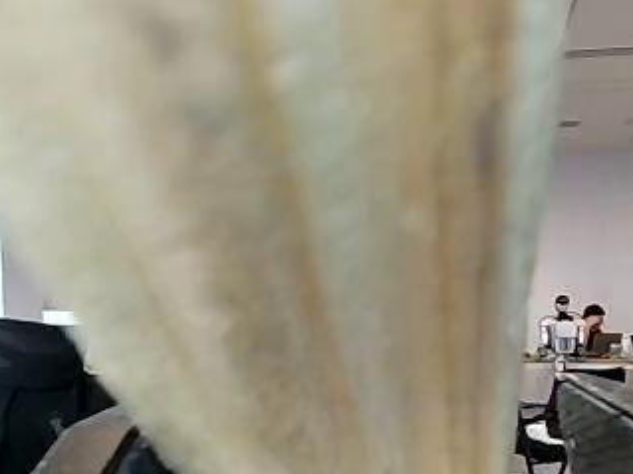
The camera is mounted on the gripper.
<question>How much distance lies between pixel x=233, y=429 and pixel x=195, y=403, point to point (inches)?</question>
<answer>0.2 in.</answer>
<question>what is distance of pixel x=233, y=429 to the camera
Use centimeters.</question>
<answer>6.5 cm.</answer>
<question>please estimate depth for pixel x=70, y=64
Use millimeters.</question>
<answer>58 mm.</answer>
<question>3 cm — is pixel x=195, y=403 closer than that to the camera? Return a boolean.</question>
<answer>False</answer>
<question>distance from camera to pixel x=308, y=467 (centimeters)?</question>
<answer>6.6 cm.</answer>
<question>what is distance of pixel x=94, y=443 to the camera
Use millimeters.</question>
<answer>70 mm.</answer>
